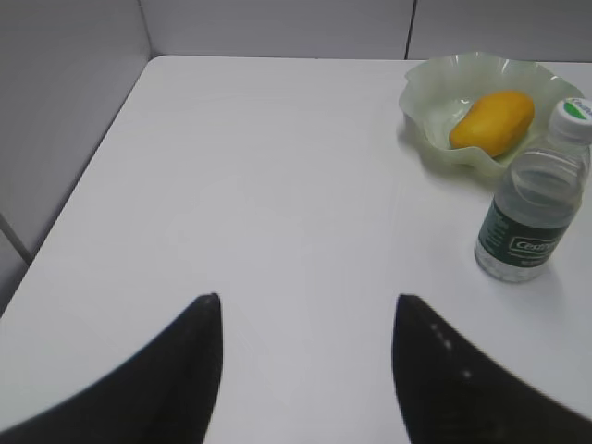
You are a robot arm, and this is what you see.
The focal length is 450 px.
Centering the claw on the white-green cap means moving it 177 millimeters to the right and 16 millimeters up.
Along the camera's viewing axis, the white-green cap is 302 millimeters out.
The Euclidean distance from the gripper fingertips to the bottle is 286 millimeters.
